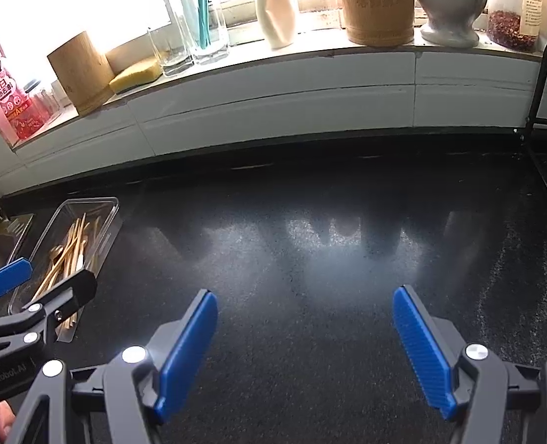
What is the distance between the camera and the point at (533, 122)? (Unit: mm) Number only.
310
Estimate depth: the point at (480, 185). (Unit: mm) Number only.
359
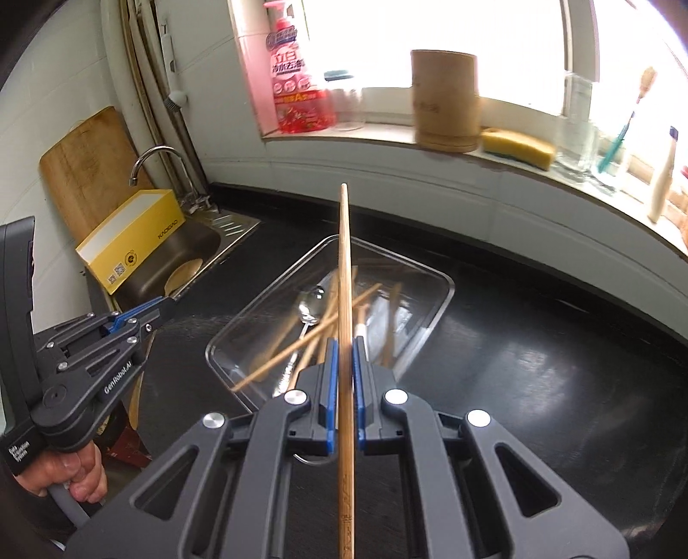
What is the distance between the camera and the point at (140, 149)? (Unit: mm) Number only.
617
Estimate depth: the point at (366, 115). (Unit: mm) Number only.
403
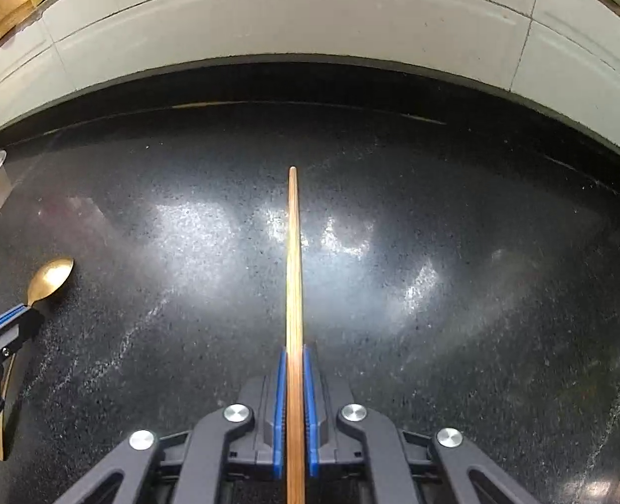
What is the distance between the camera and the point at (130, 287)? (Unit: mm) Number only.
147
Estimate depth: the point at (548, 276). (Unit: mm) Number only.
143
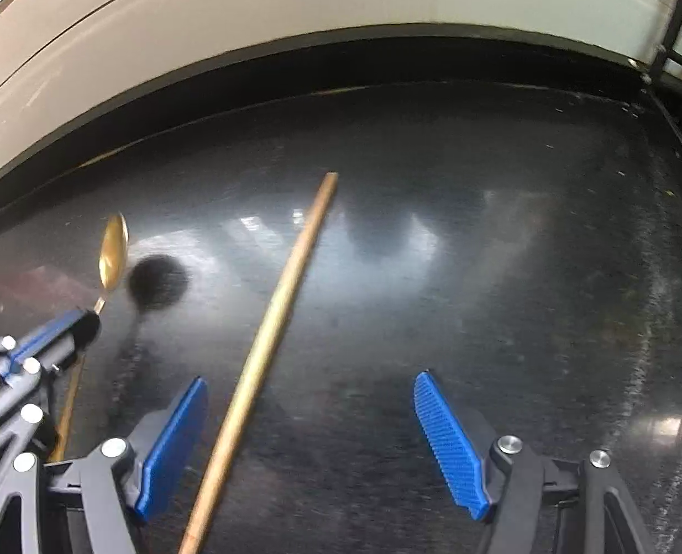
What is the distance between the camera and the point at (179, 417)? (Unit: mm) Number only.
83
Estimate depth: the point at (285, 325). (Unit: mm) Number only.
152
